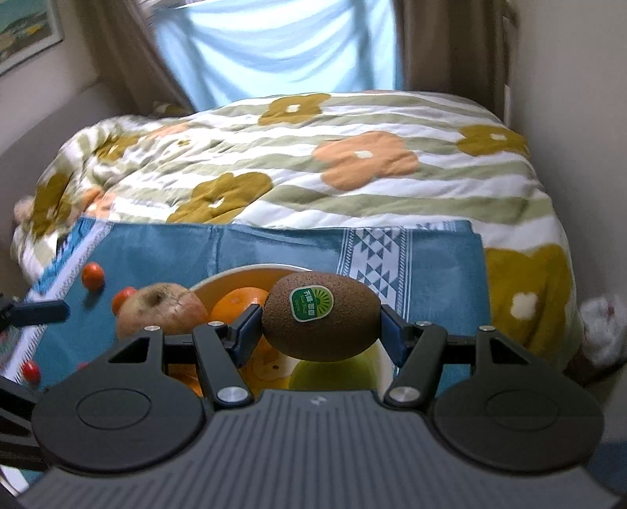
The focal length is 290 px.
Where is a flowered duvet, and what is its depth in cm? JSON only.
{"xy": [375, 157], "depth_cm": 73.9}
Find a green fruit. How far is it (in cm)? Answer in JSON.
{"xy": [353, 373], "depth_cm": 15.3}
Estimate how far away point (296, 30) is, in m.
1.170
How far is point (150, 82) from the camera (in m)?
1.375
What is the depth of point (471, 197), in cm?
57.3
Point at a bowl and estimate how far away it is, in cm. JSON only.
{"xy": [269, 368], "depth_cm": 21.4}
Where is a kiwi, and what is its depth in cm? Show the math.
Pixel: (318, 317)
Edges: (263, 310), (379, 324)
Span in the image = sqrt((379 - 263)^2 + (324 - 310)^2) = 117 px
Physical span ≈ 5.2 cm
Depth = focal length * physical span / span in the image = 290 * 5.2 / 117 = 12.9 cm
